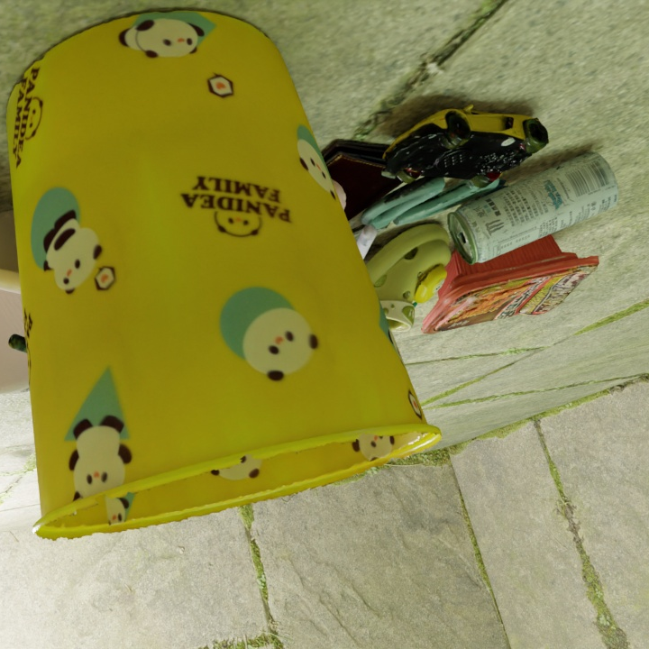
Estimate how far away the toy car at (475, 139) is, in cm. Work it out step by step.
Edge pixels: (389, 145), (547, 142)
True size ≈ 12.5 cm
Size in pixels = √((547 − 389)² + (145 − 142)²) = 158 px
Focal length ≈ 830 px
Distance from the camera = focal length × true size ÷ size in pixels = 830 × 12.5 ÷ 158 = 65.7 cm
